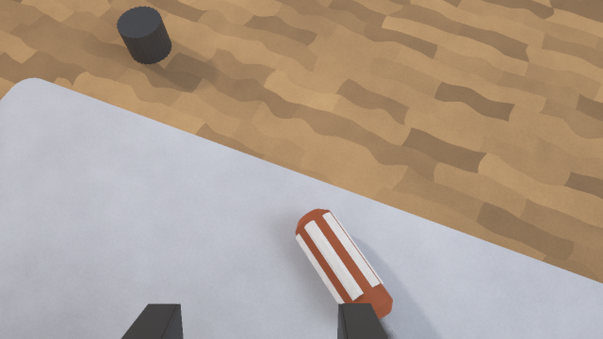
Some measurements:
The screwdriver seen at x=342, y=264 or the cap seen at x=144, y=35: which one is farther away from the camera?
(A) the screwdriver (B) the cap
-> (B)
Point x=518, y=80 — depth?
(A) 130.9 centimeters (B) 22.5 centimeters (C) 40.5 centimeters (D) 72.8 centimeters
-> (B)
Tell me the distance from the camera to point x=390, y=68.
(A) 48.9 centimeters (B) 23.1 centimeters
-> (B)
